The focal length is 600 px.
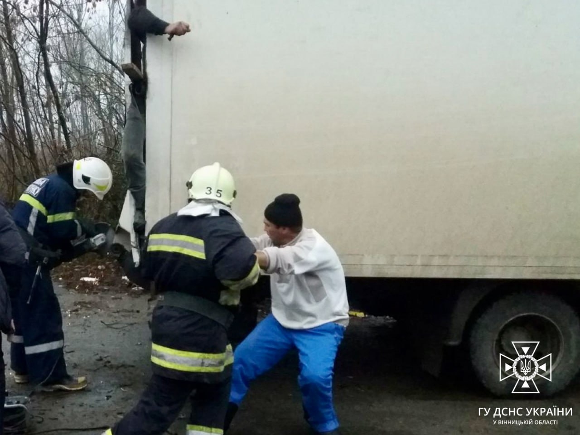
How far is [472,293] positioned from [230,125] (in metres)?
1.95

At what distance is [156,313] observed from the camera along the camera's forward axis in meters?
2.82

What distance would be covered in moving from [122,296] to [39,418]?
3340 mm

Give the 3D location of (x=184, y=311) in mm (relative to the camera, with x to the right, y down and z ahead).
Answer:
(-484, 430, 2750)

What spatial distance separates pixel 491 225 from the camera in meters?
3.75

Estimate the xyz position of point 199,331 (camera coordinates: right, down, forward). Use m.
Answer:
(-0.41, 0.52, 2.75)

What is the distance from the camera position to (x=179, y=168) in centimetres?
355

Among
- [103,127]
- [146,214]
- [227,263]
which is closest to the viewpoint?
[227,263]

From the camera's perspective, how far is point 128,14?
375 cm

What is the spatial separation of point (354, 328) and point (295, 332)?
8.55 ft

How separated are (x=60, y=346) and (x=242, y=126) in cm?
195

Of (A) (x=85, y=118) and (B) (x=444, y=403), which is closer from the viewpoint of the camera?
(B) (x=444, y=403)

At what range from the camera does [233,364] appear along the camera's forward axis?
3.41m

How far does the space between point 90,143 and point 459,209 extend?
280 inches

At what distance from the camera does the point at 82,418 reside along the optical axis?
3.75 metres

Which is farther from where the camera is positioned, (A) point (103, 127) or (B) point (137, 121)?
(A) point (103, 127)

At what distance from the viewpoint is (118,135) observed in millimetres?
9180

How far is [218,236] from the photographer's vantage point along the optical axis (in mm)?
2684

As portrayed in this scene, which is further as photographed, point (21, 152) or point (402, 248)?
point (21, 152)

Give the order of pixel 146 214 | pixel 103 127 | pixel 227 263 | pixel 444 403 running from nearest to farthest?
1. pixel 227 263
2. pixel 146 214
3. pixel 444 403
4. pixel 103 127

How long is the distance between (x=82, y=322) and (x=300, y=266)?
3.47m

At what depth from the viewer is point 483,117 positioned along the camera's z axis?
12.1ft

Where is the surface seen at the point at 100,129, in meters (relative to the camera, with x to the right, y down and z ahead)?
(-2.95, -1.37, 9.38)
